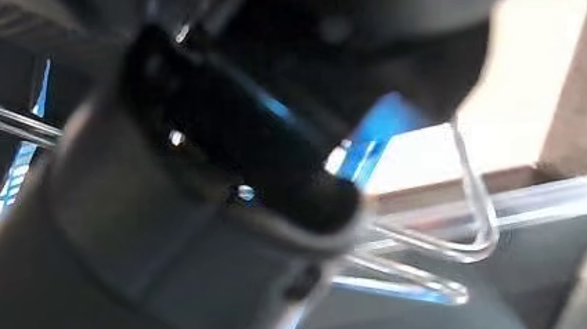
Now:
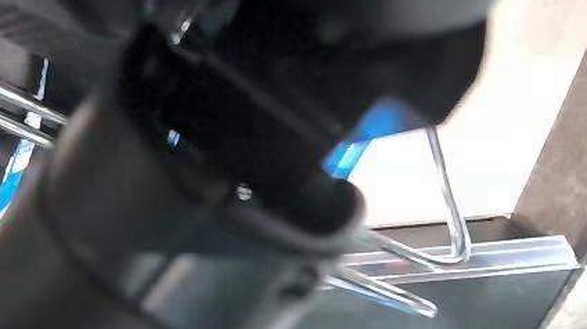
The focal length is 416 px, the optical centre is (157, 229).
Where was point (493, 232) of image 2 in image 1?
[520, 182]
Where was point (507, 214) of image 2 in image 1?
[532, 164]
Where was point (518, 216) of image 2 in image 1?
[543, 164]
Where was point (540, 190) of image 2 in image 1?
[562, 134]
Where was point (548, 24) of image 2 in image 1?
out of view
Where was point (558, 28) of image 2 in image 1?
out of view
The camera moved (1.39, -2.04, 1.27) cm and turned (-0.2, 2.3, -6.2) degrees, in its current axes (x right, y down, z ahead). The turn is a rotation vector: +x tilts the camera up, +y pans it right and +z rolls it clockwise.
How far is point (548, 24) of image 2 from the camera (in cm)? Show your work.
In image 1: out of view, so can't triangulate
Depth ≈ 52.4 cm
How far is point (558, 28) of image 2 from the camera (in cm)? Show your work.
In image 1: out of view, so can't triangulate
Depth ≈ 52.8 cm
